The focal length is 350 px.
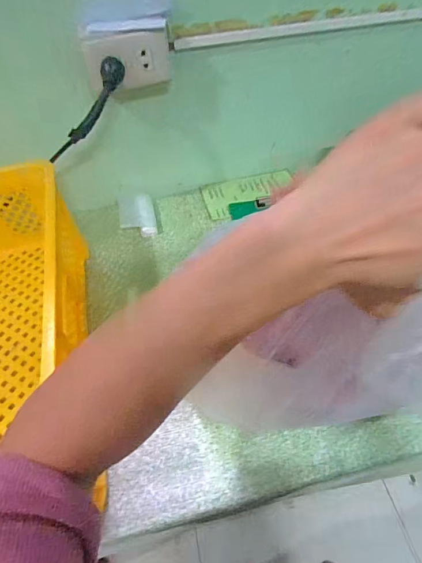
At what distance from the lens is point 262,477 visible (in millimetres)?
415

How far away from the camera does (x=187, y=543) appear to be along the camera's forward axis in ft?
3.346

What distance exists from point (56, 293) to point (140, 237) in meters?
0.287

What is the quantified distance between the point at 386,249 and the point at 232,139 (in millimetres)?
615

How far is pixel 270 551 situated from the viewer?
1007 millimetres

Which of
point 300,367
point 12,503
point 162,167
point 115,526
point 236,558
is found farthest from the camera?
point 236,558

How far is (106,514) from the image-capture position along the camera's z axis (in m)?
0.396

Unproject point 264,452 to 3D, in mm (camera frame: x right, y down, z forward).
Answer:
(65, 208, 431)

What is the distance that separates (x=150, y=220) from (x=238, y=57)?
12.56 inches

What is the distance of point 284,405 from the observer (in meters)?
0.466

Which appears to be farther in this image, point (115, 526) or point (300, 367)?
point (300, 367)

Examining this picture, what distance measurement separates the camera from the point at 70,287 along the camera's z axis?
49.4 centimetres

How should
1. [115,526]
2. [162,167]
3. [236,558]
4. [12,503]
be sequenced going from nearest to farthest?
[12,503] → [115,526] → [162,167] → [236,558]

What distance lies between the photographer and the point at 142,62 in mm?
520

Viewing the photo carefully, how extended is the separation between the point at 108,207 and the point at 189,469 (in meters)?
0.512

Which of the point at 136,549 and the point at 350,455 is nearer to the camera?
the point at 350,455

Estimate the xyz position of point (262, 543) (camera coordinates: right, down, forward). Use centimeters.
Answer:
(14.8, 75.0, 101.8)

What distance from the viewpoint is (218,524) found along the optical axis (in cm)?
104.2

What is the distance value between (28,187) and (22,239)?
0.376 ft

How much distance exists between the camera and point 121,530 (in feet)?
1.265

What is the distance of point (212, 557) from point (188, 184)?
3.338 feet

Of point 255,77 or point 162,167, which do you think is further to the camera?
point 162,167

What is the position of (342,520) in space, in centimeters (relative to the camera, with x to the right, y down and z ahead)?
(38.7, 70.2, 104.1)
